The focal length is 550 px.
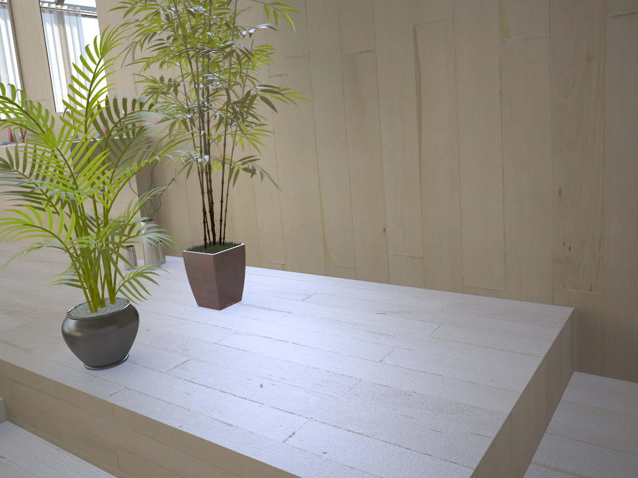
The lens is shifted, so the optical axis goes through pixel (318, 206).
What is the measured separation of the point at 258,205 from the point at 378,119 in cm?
88

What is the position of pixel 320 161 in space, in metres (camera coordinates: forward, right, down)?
(2.74, 0.01, -0.22)

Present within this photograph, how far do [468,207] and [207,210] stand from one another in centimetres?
160

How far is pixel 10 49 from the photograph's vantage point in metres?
4.16

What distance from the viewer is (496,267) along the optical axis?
2.32 meters

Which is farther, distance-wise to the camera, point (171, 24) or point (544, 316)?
point (171, 24)

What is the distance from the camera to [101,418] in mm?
1738

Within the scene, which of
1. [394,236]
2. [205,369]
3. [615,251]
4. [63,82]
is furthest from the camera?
[63,82]

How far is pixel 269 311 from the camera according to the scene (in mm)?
2385

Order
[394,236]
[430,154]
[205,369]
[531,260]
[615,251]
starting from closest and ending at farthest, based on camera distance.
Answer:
1. [205,369]
2. [615,251]
3. [531,260]
4. [430,154]
5. [394,236]

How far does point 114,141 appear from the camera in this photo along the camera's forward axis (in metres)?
2.06

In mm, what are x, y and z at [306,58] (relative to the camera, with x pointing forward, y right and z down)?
(2680, -62, -719)

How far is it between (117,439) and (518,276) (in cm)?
161

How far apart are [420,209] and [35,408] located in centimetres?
172

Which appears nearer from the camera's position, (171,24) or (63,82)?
(171,24)

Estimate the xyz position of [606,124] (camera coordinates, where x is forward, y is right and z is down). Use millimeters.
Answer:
(1992, 1039, -296)

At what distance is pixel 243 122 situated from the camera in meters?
2.33

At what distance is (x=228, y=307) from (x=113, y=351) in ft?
2.16

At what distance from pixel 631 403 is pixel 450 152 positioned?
3.76ft

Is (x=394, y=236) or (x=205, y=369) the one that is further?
(x=394, y=236)

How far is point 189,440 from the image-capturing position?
1496mm

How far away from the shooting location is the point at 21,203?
4.25 m

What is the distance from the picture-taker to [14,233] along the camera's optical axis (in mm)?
4406
